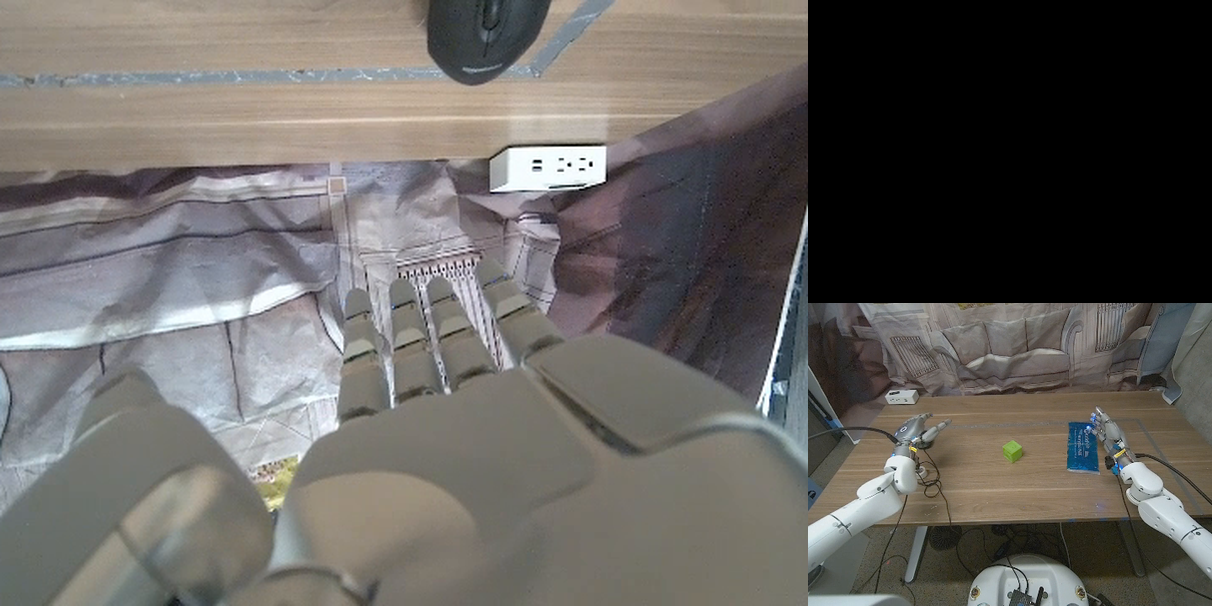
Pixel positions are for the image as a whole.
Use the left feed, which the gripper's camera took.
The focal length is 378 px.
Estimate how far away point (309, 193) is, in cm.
56.7
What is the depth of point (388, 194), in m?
0.580
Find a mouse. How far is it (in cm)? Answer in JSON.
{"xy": [489, 35], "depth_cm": 18.4}
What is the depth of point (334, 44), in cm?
24.0
